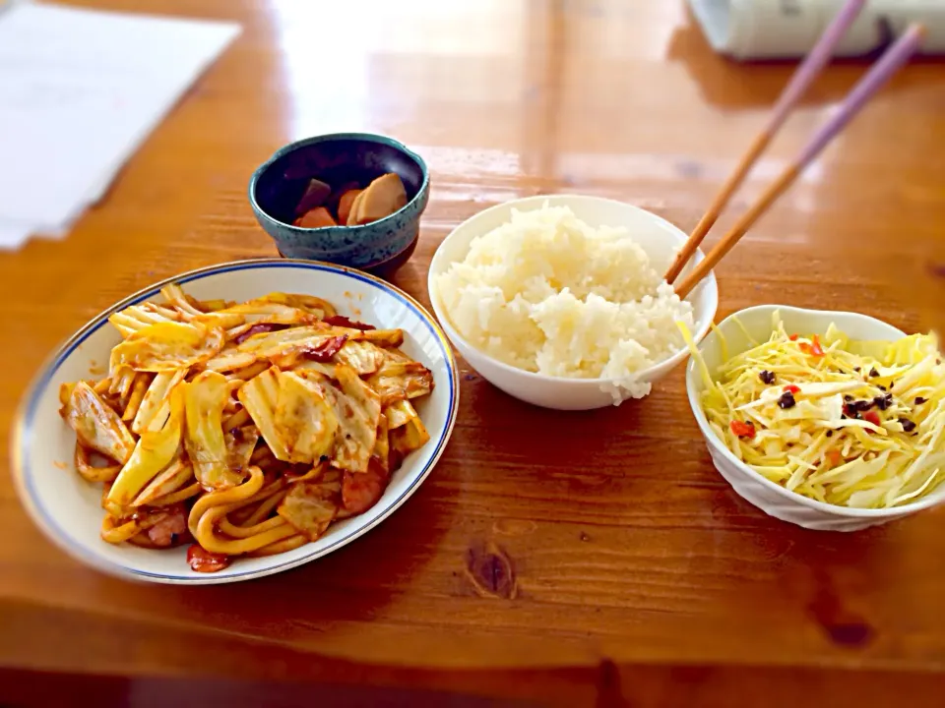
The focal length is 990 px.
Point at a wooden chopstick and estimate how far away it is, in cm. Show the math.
Position in the image: (813, 147)
Edges: (679, 295), (923, 28)
Size in the image = sqrt((923 - 679)**2 + (295 - 28)**2) = 362 px
Physical size ~ 14.2 cm
Depth = focal length * physical size / size in the image = 990 * 14.2 / 362 = 38.8 cm
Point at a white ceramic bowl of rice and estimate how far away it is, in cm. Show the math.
Position in the image: (566, 299)
Edges: (430, 279), (710, 321)
Size in the image = sqrt((710 - 430)**2 + (321 - 279)**2) = 283 px
Physical size ~ 16.0 cm
Depth = focal length * physical size / size in the image = 990 * 16.0 / 283 = 56.0 cm
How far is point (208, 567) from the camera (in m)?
0.479
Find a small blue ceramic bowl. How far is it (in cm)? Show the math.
Position in the image: (340, 172)
Edges: (249, 188), (424, 207)
Size in the image = sqrt((424 - 249)**2 + (207 - 188)**2) = 176 px
Physical size ~ 11.5 cm
Depth = focal length * physical size / size in the image = 990 * 11.5 / 176 = 64.7 cm
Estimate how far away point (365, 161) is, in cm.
66.5
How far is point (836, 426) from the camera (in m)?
0.506
